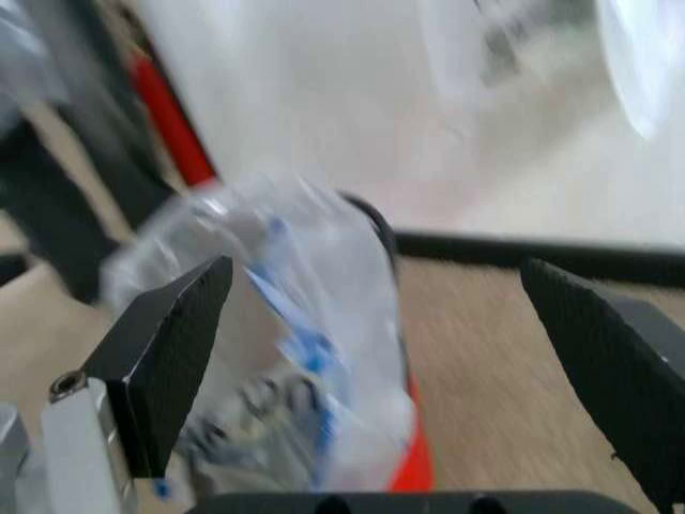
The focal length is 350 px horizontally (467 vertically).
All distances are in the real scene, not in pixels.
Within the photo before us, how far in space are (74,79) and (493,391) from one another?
2.751 ft

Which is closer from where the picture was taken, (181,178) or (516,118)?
(516,118)

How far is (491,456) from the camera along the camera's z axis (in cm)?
42.3

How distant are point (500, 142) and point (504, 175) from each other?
0.038 meters

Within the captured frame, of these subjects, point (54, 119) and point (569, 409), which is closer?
point (569, 409)

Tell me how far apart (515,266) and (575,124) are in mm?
192

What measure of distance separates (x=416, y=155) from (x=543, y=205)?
0.189 metres

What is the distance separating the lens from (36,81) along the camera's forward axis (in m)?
0.628

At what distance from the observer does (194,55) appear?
733 millimetres

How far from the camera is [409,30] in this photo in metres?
0.461

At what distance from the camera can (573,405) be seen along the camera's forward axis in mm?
418

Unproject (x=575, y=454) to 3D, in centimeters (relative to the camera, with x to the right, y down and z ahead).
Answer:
(27.0, 16.4, 38.8)

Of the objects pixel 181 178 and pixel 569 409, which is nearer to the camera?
pixel 569 409

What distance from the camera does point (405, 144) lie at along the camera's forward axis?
0.554m

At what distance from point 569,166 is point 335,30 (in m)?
0.354

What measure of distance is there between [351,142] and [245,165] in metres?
0.329

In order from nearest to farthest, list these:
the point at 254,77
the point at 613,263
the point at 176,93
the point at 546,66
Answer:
the point at 546,66 < the point at 613,263 < the point at 254,77 < the point at 176,93

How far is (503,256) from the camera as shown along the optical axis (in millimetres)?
551

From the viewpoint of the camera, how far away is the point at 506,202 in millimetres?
507

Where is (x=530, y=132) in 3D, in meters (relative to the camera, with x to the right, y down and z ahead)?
(0.245, -0.124, 0.437)

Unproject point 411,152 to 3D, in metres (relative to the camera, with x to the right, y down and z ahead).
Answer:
(0.118, -0.131, 0.556)

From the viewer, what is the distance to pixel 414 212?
0.616 m

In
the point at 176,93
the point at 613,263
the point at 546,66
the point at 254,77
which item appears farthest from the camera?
the point at 176,93
